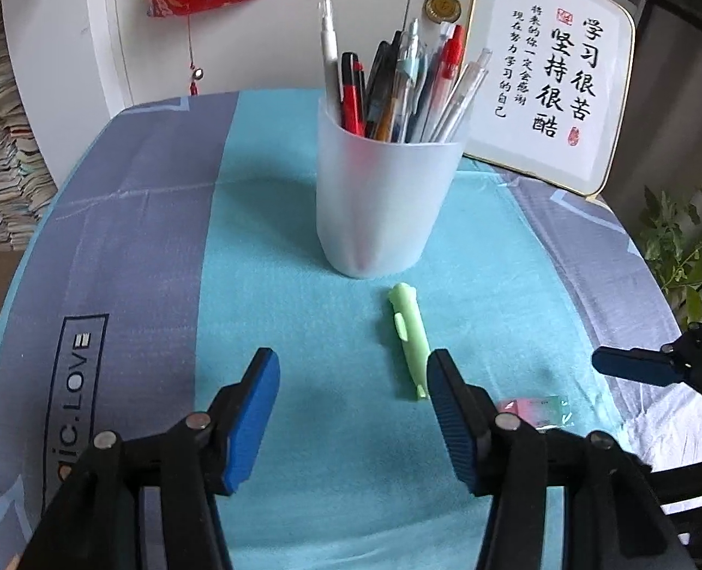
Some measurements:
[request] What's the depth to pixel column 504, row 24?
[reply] 22.2 centimeters.
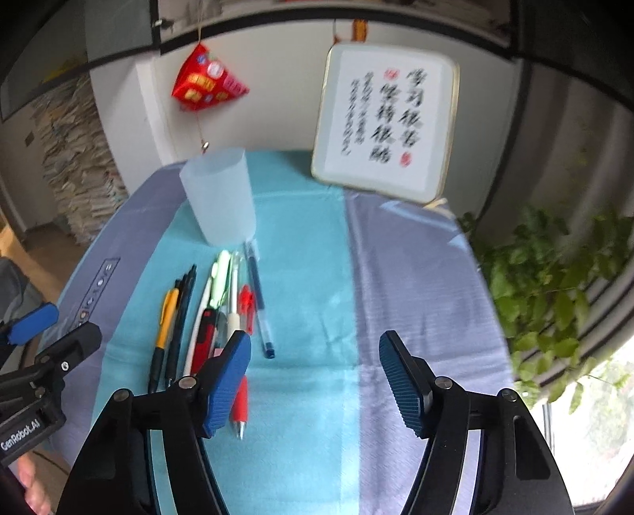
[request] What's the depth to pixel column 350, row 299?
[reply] 22.1 centimeters.
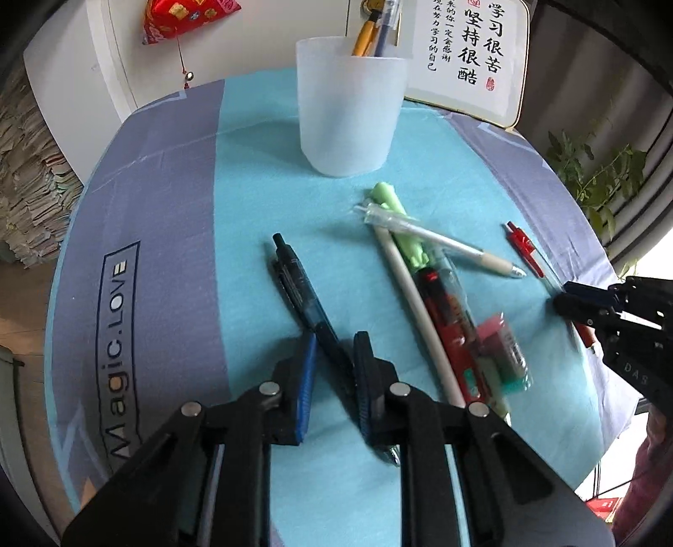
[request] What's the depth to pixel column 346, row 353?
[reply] 12.6 centimeters.
